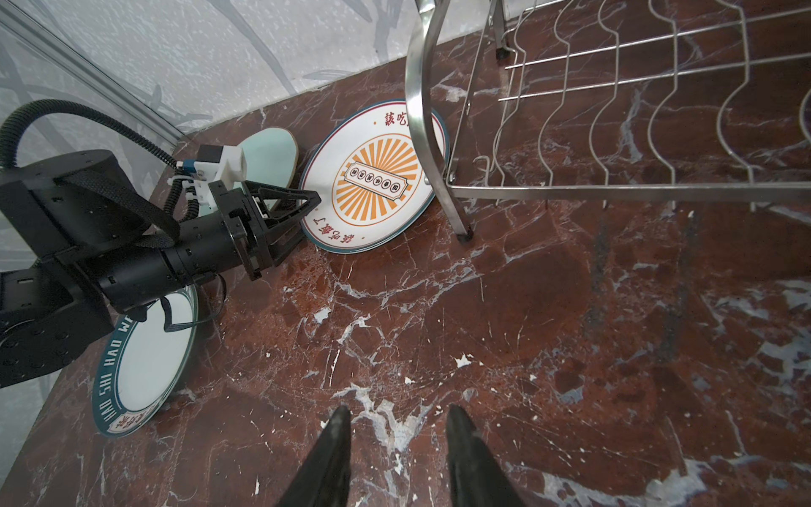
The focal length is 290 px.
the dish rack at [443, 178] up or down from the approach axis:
up
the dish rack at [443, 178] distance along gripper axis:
14.5 cm
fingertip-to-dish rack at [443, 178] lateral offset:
right 3.8 cm
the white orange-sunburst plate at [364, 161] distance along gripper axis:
32.3 cm
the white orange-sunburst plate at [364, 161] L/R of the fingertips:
left
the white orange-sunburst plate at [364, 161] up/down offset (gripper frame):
up 2.3 cm
